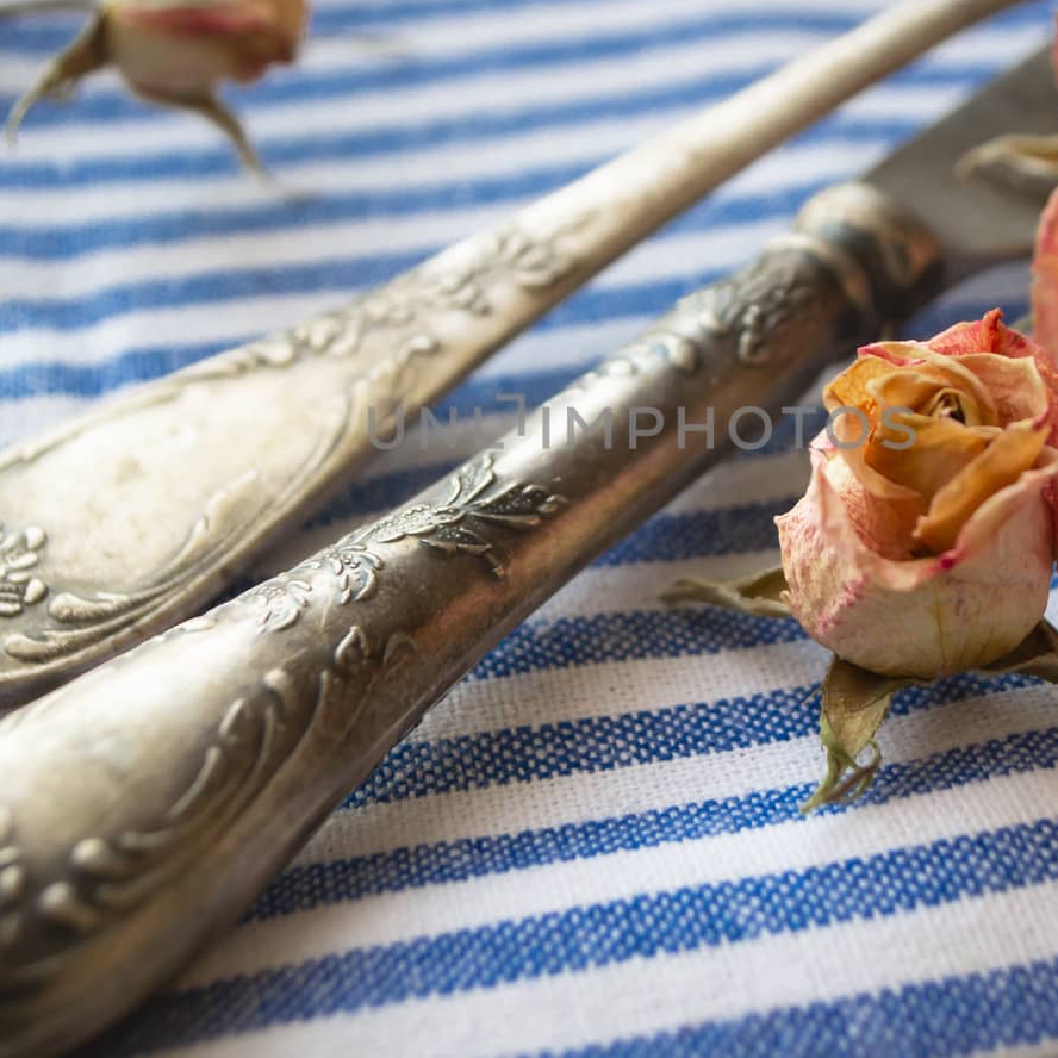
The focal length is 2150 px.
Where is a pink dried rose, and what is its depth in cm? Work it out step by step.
Position in the image: (943, 533)
Endpoints: (833, 800), (1024, 338)
Apparent size = √((1024 − 833)² + (800 − 338)²) = 500 px
True size ≈ 4.4 cm
Distance = focal length × true size ÷ apparent size = 2150 × 4.4 ÷ 500 = 18.9 cm
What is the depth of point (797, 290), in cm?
23.0
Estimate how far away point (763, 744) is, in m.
0.208
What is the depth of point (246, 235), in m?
0.271
